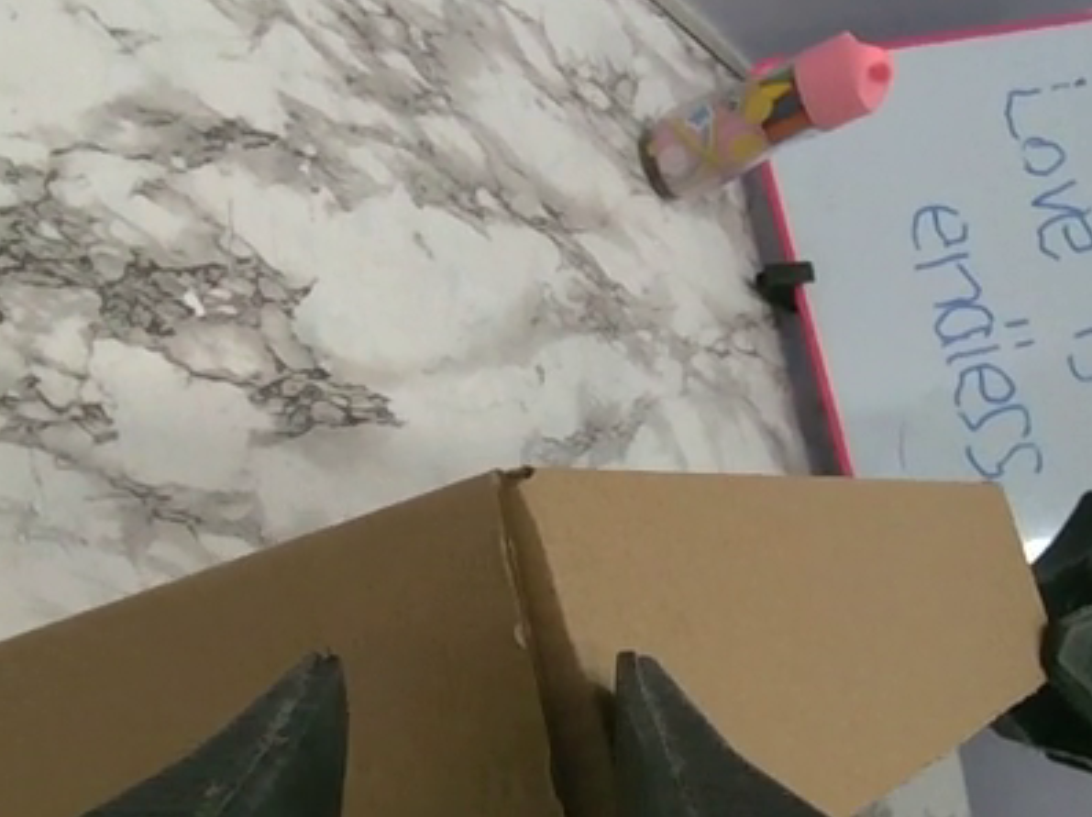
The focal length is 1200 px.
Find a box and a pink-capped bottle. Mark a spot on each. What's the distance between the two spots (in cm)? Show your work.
Box: at (823, 595), depth ~ 22.8 cm
Pink-capped bottle: at (823, 89), depth ~ 59.7 cm
Difference across the image ~ 25.1 cm
Depth difference = 59.7 - 22.8 = 36.9 cm
Total distance = sqrt(difference across the image**2 + depth difference**2) = sqrt(25.1**2 + 36.9**2) = 44.6 cm
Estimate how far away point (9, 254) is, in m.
0.32
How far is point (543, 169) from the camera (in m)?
0.56
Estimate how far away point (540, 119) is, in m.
0.57
